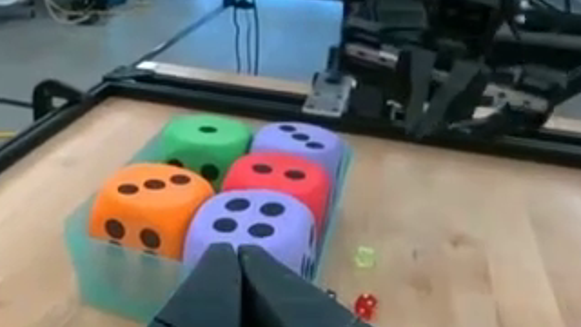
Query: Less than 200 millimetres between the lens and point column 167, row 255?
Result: nope
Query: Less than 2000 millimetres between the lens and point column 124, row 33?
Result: nope
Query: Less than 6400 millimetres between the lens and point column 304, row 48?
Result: yep
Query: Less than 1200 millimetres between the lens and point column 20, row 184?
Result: yep
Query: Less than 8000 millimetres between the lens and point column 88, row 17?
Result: yep
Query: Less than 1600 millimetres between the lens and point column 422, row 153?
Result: yep
